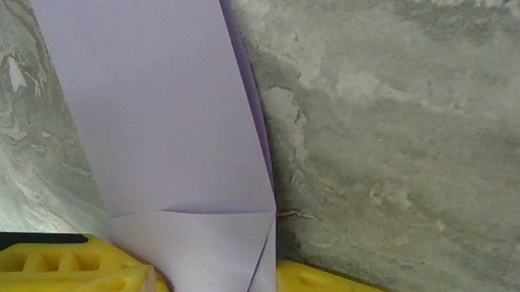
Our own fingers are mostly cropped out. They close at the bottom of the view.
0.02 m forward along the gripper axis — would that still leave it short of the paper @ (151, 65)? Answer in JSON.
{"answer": true}
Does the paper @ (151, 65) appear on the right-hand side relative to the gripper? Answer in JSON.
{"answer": false}
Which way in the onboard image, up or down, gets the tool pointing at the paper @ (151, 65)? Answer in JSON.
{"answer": "up"}
